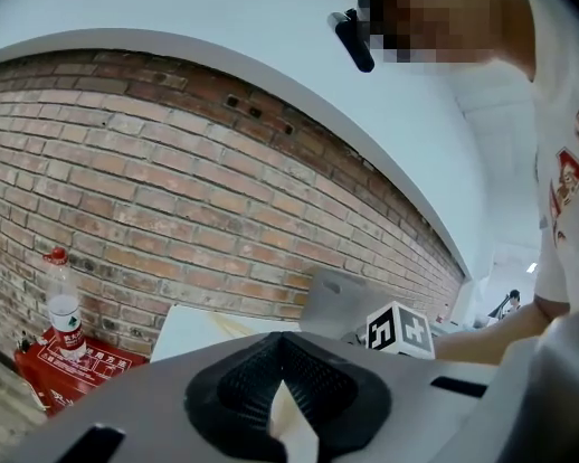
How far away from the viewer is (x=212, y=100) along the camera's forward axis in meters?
0.41

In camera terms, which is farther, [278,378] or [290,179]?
[290,179]

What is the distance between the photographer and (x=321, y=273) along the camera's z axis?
0.53m

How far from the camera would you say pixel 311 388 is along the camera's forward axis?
0.222ft

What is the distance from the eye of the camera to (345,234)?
656 mm

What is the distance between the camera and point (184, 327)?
13.16 inches

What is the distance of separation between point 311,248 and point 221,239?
0.30m

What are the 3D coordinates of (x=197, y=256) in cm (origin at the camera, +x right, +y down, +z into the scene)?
(-26.0, 6.7, 43.4)

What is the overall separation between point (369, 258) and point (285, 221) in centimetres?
45.2

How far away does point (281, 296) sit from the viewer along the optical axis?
1.826 feet

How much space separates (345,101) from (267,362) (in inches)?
24.14

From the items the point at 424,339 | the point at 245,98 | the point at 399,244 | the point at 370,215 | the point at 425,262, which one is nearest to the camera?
the point at 424,339

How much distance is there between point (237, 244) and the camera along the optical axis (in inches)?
18.97

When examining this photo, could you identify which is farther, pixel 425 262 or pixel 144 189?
pixel 425 262

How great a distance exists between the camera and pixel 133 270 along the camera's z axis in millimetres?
355

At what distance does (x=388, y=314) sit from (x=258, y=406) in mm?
189

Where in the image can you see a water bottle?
[64, 306]

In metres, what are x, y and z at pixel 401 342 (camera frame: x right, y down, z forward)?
(0.125, 0.117, 0.143)
